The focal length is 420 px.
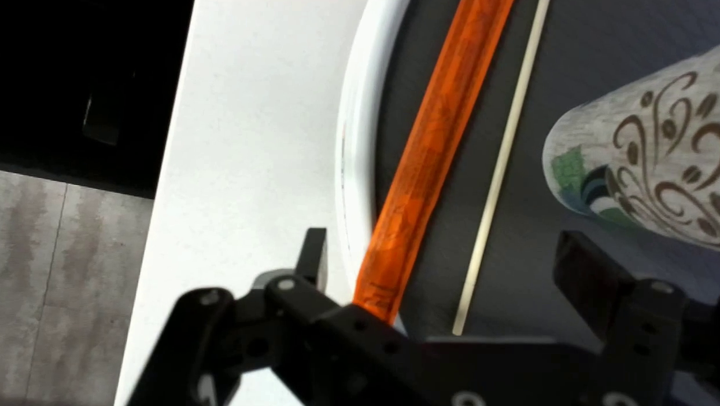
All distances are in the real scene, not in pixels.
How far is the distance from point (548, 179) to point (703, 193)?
92 mm

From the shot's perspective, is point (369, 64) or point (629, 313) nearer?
point (629, 313)

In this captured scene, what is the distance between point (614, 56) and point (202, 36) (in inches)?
8.62

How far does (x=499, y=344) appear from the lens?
9.6 centimetres

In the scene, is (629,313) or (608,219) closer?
(629,313)

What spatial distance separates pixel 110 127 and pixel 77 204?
0.238 m

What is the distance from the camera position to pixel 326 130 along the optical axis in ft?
0.754

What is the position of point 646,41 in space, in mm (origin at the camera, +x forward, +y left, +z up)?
(230, -156, 87)

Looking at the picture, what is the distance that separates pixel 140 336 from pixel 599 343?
0.247 meters

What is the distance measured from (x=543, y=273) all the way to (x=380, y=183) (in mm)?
102

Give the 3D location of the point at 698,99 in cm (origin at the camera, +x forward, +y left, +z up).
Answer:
(13.3, -10.6, 3.2)

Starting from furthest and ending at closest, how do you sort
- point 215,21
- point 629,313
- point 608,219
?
point 215,21 → point 608,219 → point 629,313

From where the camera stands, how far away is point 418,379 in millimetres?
74

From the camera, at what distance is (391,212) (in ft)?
0.663

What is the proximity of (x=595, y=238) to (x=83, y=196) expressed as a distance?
108.9cm

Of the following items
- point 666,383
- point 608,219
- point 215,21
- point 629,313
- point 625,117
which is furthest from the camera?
point 215,21

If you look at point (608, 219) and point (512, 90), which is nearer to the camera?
point (608, 219)

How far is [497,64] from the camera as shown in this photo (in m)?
0.220

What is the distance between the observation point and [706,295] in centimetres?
24.3

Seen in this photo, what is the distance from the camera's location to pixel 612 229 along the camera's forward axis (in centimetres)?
23.3

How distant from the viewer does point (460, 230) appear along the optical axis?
22.1 centimetres

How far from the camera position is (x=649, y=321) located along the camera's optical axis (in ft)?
0.311

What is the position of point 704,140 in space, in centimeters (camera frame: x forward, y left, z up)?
(12.9, -10.4, 1.9)
